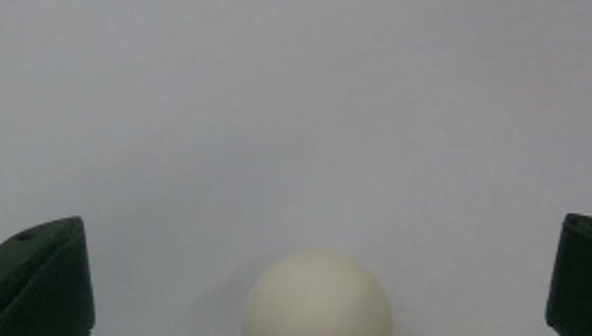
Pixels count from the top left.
The spot at (44, 76) is more remote from the camera than the spot at (175, 166) by 3.2 cm.
From where the picture was taken, the spot at (46, 66) is about 23.3 cm away.
Checking the spot at (559, 7) against the spot at (570, 89), the one with less depth is the spot at (570, 89).
From the lens, the spot at (445, 121) is about 23.7 cm away.
The z-distance from the camera to the spot at (264, 132) is 21.6 cm.
In the real scene, the spot at (570, 89) and the spot at (559, 7) are separated by 9.5 cm, point to point.
